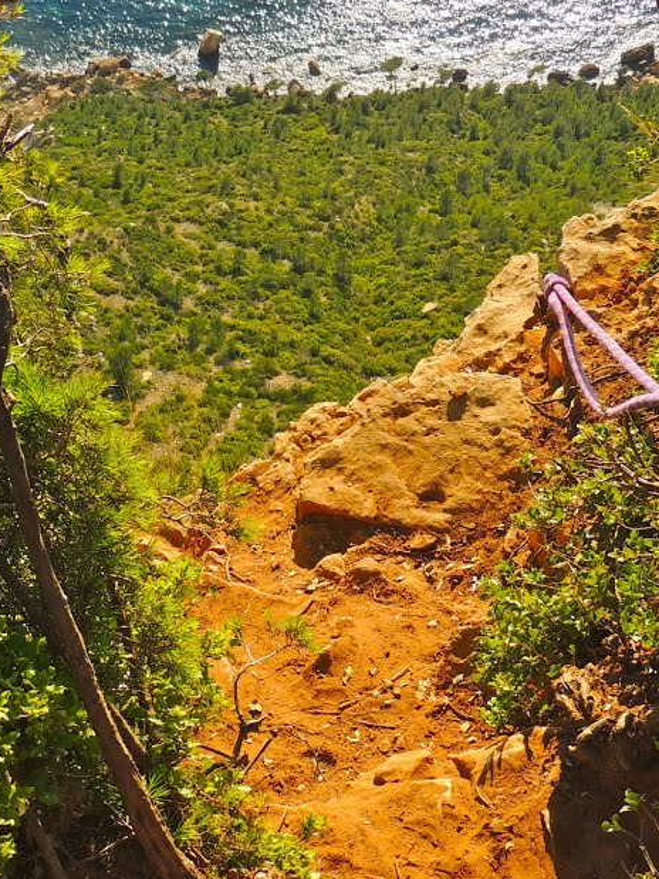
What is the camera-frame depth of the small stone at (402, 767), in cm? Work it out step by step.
Opposite edges: (373, 774), (433, 759)
Physical span across the line of sight ~ 27.2 cm
Apparent span = sqrt((433 - 373)**2 + (774 - 759)**2) = 62 px
Focal length ~ 1220 px
Distance from the camera = focal length * physical span / apparent span = 1220 * 27.2 / 62 = 535.2 cm
